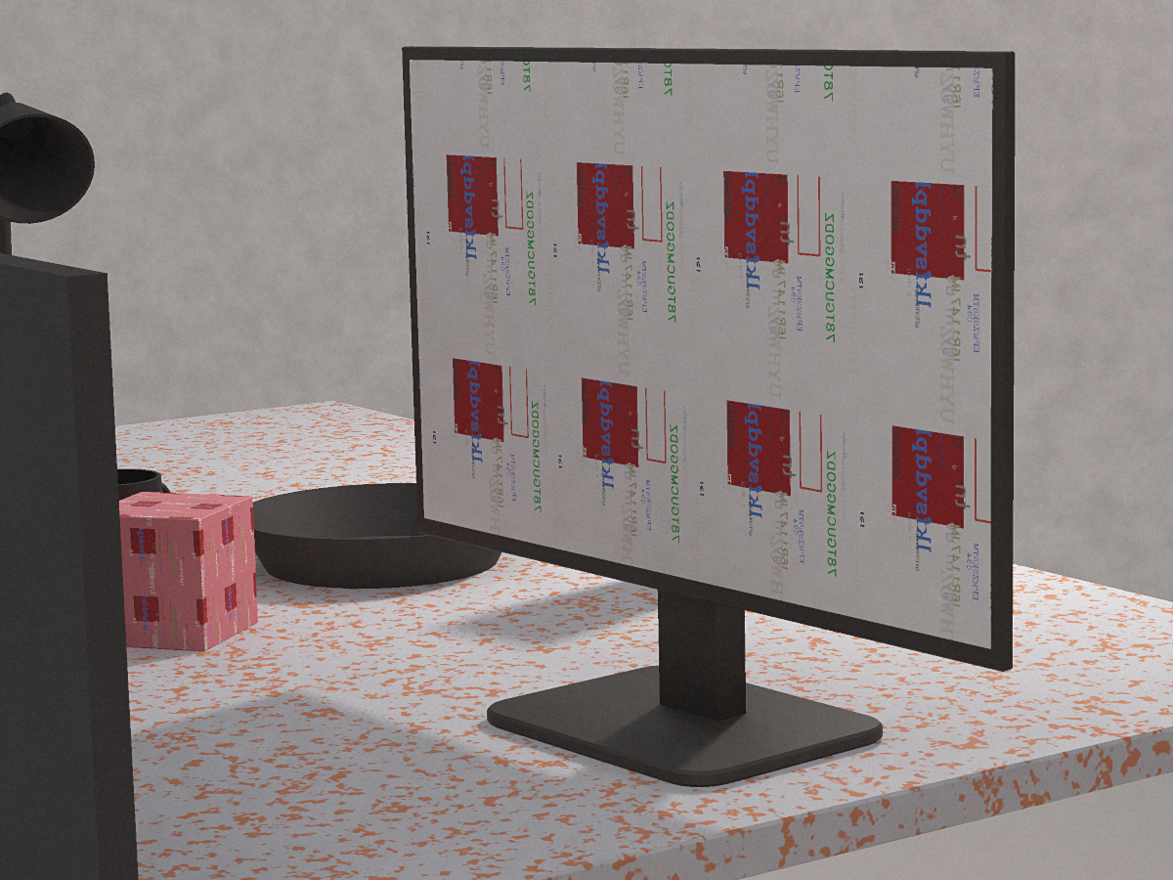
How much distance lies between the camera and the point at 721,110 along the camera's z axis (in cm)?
162.9

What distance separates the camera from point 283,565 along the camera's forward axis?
2178mm

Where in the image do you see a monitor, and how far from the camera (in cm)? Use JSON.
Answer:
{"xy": [720, 363], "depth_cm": 165.7}

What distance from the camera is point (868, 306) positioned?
1554 mm

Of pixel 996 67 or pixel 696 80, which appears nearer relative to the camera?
pixel 996 67

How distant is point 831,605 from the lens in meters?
1.608

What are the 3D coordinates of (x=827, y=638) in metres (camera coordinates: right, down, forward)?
(0.174, 0.143, 1.966)

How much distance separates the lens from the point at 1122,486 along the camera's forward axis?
4.796 metres

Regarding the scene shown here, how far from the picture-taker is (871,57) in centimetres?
152.9

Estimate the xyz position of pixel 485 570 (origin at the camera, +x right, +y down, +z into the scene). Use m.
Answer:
(-0.082, 0.106, 2.213)

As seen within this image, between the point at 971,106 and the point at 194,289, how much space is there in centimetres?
408.7

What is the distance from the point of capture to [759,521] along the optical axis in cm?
164.8

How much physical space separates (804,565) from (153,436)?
4.676ft

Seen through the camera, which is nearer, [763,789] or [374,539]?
[763,789]

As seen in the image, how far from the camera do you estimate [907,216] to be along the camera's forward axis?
4.992 feet

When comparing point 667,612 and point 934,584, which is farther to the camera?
point 667,612

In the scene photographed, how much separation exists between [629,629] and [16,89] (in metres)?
3.802

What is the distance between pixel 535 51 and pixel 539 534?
0.320 metres
